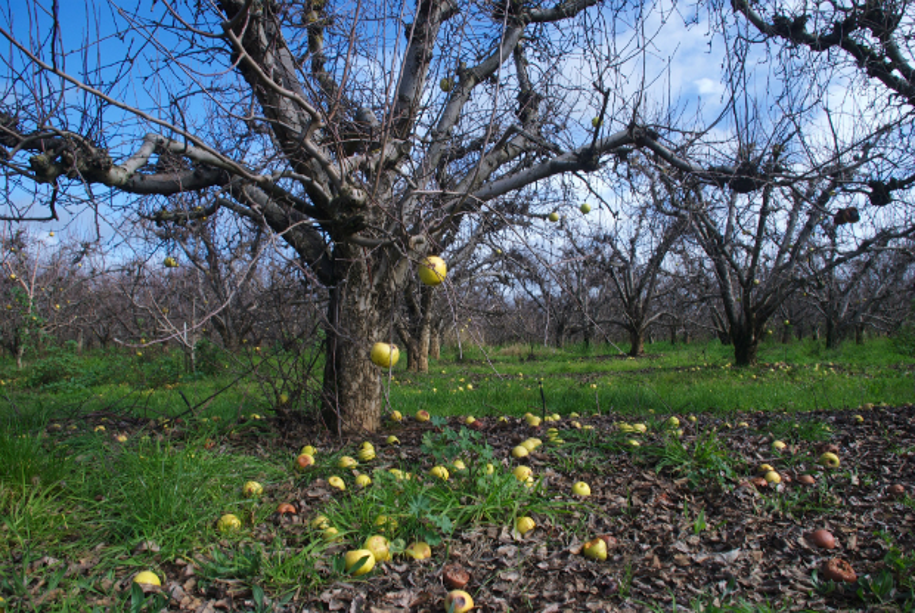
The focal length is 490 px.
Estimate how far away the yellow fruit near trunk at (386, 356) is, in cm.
277.4
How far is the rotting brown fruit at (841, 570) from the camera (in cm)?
177.0
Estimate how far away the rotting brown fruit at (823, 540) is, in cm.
201.2
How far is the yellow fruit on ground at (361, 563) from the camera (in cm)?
179.1
